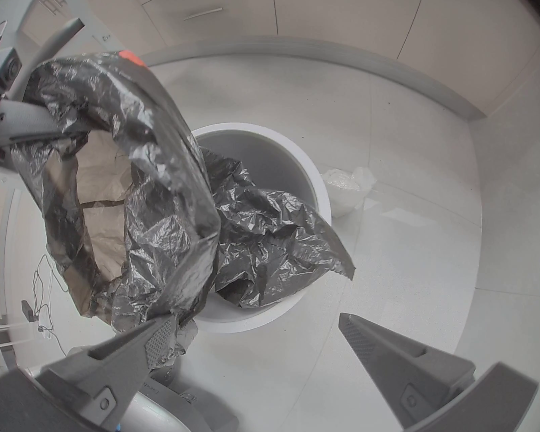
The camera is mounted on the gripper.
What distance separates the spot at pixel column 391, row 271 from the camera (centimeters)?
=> The distance from the camera to the spot at pixel column 391, row 271 is 37.2 cm.
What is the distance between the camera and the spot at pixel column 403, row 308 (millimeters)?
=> Along the camera's viewing axis, the spot at pixel column 403, row 308 is 350 mm out.
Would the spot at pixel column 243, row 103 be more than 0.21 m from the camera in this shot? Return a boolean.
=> True
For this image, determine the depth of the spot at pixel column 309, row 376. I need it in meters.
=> The spot at pixel column 309, row 376 appears at a camera distance of 0.330 m.
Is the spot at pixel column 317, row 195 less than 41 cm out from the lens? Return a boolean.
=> True
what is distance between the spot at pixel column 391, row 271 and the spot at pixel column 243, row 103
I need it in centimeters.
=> The spot at pixel column 391, row 271 and the spot at pixel column 243, row 103 are 62.7 cm apart.
